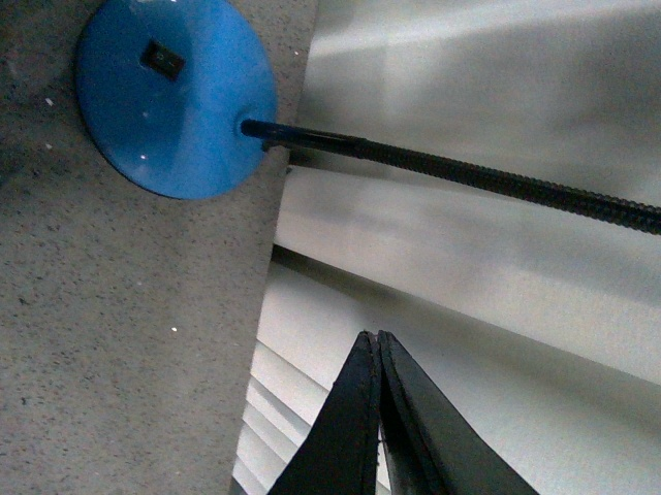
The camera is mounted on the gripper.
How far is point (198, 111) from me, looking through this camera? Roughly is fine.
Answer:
27 cm
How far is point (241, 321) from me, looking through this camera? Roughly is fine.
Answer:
37 cm
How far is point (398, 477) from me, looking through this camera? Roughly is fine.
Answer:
8 cm
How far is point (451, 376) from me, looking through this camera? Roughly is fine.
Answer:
26 cm
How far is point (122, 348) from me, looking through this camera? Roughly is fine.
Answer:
30 cm
